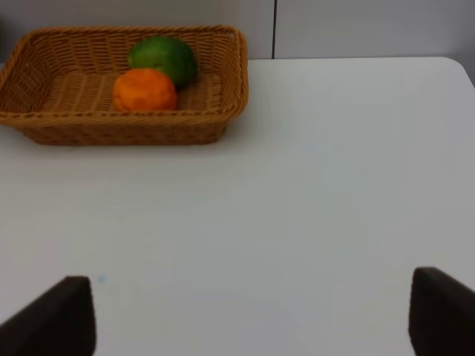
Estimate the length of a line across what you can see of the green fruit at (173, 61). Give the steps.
Actual size ≈ 9.0 cm
Endpoints: (134, 45), (197, 71)
Size in the image = sqrt((197 - 134)^2 + (71 - 45)^2) = 68 px
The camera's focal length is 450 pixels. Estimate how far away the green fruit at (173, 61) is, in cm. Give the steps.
Distance from the camera = focal length * actual size / size in the image = 450 * 9.0 / 68 = 59.6 cm
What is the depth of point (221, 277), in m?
0.43
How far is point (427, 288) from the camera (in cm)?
11.1
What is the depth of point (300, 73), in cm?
66.9
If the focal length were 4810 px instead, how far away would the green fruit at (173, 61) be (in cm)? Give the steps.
Distance from the camera = focal length * actual size / size in the image = 4810 * 9.0 / 68 = 636.6 cm
